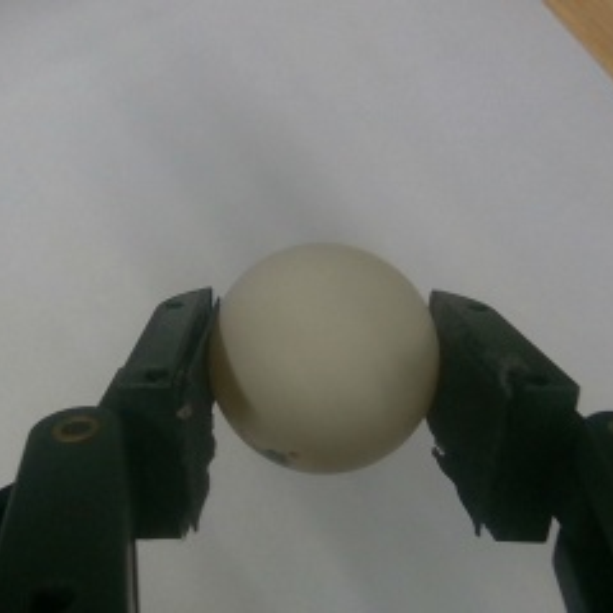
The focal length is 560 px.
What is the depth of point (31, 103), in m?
0.250
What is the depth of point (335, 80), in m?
0.277
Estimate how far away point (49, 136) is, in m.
0.248
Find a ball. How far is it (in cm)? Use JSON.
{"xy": [325, 356], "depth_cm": 8.7}
